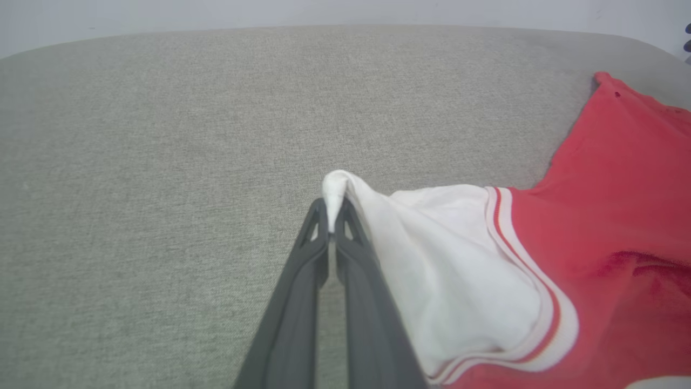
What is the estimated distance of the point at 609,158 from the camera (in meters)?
0.220

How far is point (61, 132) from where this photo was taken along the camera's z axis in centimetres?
20.3

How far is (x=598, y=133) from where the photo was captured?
23.9cm

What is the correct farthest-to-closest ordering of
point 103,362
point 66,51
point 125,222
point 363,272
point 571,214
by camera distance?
point 66,51, point 571,214, point 125,222, point 103,362, point 363,272

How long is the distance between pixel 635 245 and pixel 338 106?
237mm

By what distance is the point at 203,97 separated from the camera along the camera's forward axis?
0.234 meters

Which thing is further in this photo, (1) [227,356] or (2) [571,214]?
(2) [571,214]

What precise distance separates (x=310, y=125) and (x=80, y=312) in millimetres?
185

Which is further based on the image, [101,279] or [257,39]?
[257,39]

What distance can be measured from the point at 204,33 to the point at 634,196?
0.471m

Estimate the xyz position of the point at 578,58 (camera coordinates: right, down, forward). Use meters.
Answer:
(0.314, -0.172, 0.343)

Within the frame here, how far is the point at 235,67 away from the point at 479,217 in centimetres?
26.4

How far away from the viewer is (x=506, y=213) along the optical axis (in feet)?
0.561

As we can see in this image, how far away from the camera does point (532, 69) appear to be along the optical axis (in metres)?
0.306

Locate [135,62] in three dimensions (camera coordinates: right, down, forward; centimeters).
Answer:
(-22.6, -13.1, 27.3)

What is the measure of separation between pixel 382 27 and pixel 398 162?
0.821 feet

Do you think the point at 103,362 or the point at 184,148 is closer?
the point at 103,362

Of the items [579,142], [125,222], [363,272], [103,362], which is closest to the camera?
[363,272]

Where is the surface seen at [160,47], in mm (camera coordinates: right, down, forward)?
(-217, -161, 298)

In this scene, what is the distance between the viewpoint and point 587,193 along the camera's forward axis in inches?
7.73

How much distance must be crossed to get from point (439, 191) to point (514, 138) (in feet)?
0.356

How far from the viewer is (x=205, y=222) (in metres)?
0.164

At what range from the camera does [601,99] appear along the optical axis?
27.0 cm
